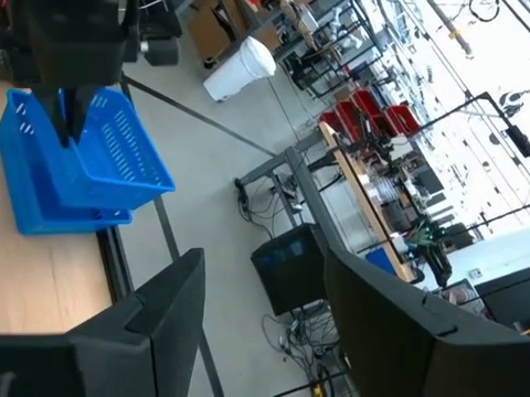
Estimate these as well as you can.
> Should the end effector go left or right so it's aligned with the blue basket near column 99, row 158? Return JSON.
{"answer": "left"}
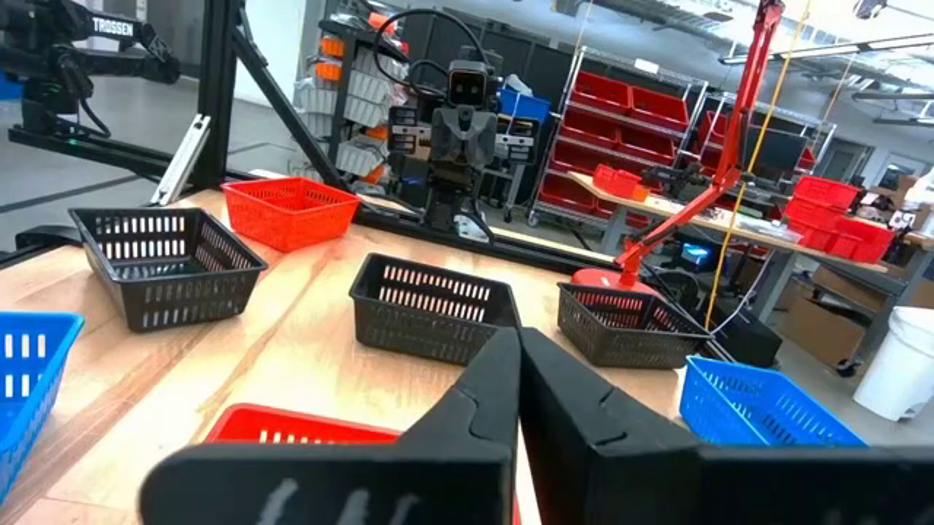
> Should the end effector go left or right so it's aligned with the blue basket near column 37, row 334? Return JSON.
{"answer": "left"}
